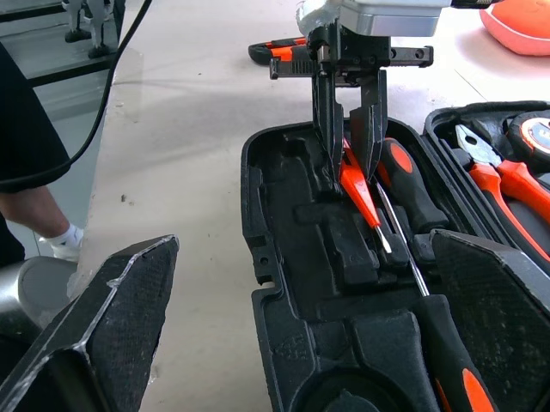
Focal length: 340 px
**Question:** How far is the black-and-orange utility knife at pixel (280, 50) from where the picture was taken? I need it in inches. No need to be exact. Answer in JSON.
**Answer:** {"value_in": 14}

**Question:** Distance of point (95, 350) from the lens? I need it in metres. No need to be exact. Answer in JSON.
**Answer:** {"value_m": 0.06}

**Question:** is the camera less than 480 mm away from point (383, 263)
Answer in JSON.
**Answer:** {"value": true}

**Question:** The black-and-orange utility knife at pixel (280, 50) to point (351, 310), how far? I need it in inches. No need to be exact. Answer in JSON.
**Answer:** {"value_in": 11}

